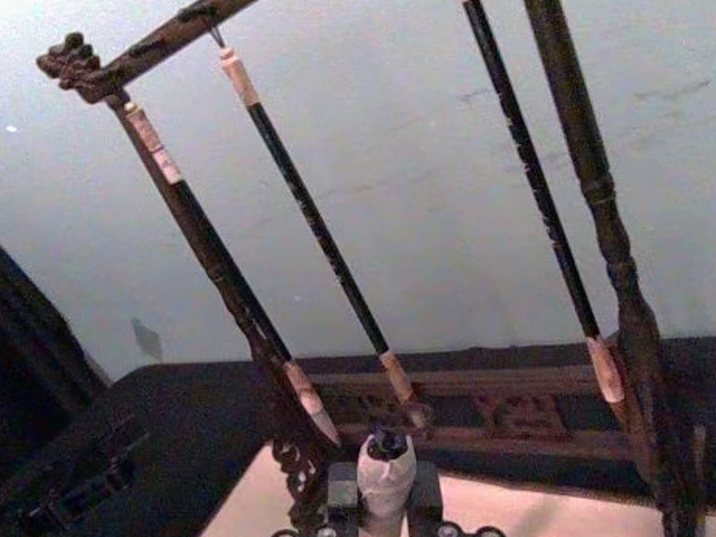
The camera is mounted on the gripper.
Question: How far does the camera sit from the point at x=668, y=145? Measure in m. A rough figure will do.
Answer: roughly 0.38 m

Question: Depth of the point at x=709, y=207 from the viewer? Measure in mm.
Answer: roughly 393 mm

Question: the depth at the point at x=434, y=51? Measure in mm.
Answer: roughly 425 mm

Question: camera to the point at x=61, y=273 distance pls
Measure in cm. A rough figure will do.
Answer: roughly 90 cm

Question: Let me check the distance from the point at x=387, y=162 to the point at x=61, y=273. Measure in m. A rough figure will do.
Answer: roughly 0.62 m

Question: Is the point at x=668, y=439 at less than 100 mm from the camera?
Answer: nope

